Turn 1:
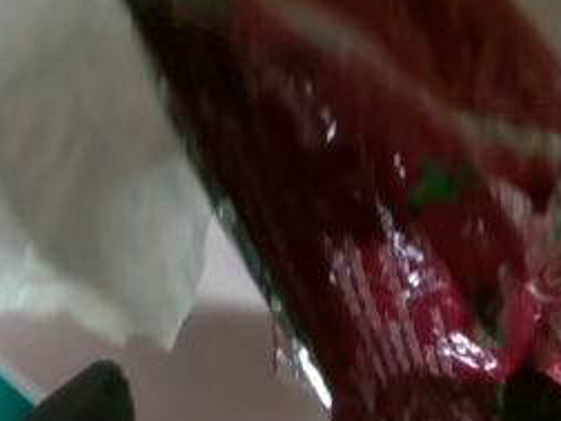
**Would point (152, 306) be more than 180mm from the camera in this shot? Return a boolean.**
False

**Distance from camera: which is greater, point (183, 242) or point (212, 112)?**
Point (183, 242).

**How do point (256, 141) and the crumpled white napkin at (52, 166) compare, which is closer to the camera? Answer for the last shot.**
Point (256, 141).

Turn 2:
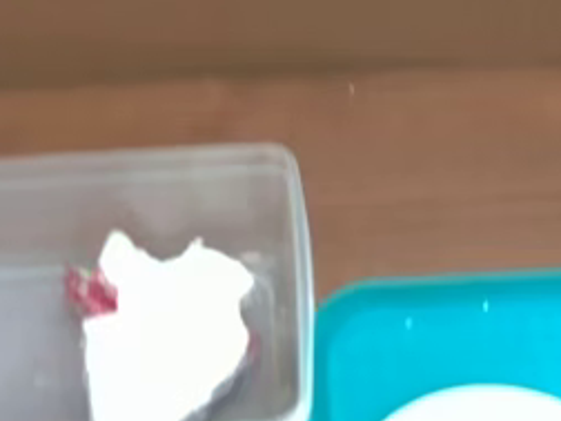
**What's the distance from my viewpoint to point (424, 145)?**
595mm.

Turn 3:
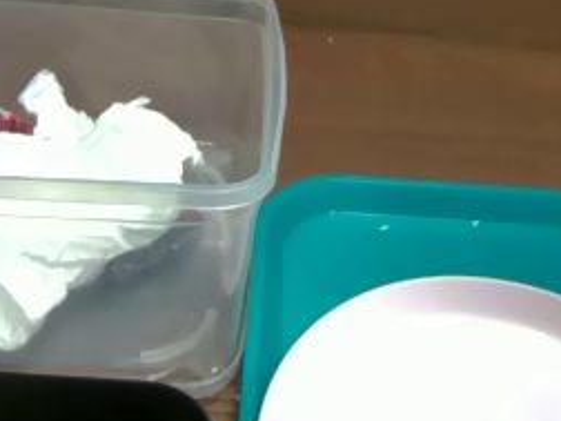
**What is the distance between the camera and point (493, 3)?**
589mm.

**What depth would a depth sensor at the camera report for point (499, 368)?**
309mm.

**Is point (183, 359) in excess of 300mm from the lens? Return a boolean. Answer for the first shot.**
False

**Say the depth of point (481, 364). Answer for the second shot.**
452mm.

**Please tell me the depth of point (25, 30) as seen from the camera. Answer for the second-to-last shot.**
638mm.

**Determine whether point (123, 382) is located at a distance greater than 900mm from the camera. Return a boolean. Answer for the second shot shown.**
False

